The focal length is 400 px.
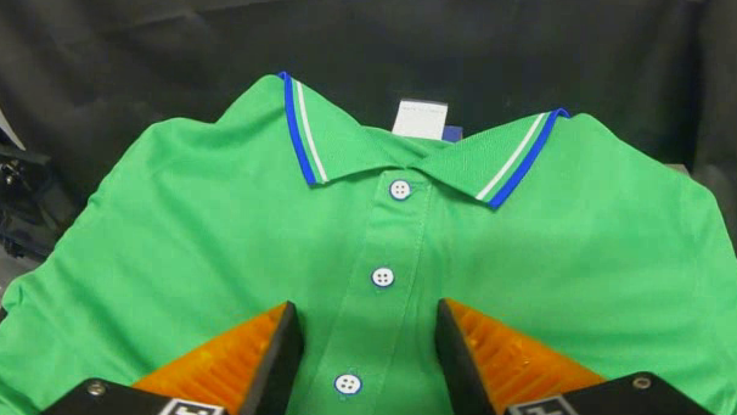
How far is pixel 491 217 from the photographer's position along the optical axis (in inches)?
6.91

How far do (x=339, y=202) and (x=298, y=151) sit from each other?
0.044m

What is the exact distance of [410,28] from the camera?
64.2cm

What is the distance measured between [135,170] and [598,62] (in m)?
0.784

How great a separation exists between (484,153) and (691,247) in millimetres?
127

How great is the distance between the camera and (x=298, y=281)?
0.167 m

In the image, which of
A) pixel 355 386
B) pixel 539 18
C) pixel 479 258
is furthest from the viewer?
pixel 539 18

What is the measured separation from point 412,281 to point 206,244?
0.321ft

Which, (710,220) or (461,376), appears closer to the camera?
(461,376)

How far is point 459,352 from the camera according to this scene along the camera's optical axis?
0.116 metres

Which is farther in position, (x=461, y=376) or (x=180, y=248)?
(x=180, y=248)

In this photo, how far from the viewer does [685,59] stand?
0.549 metres

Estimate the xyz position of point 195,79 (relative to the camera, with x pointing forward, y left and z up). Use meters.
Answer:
(0.725, 0.361, 0.289)

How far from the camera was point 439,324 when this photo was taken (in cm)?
14.3

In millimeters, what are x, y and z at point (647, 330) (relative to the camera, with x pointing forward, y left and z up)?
(131, -116, -66)

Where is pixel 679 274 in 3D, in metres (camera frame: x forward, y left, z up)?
(0.145, -0.145, -0.044)

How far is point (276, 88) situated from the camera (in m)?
0.242

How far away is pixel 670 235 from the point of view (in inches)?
6.24

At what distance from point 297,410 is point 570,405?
0.319ft

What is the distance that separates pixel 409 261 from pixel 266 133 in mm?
122

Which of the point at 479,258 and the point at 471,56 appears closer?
the point at 479,258

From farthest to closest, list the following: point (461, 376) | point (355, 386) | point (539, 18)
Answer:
point (539, 18), point (355, 386), point (461, 376)

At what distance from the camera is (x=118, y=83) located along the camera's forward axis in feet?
2.301
